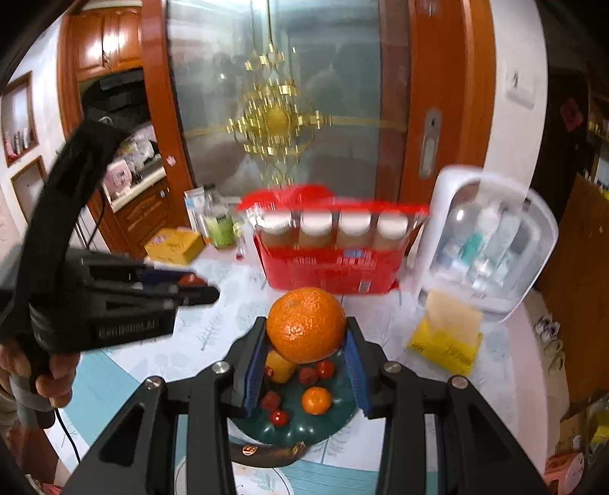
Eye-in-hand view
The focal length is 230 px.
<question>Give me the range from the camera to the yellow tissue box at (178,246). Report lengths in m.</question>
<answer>0.591 m</answer>
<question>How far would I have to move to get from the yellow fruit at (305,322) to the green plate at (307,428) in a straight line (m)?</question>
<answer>0.302 m</answer>
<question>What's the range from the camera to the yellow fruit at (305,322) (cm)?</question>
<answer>9.6 cm</answer>
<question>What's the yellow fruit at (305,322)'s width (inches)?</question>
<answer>1.4 in</answer>
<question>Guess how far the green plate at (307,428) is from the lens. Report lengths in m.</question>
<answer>0.290 m</answer>
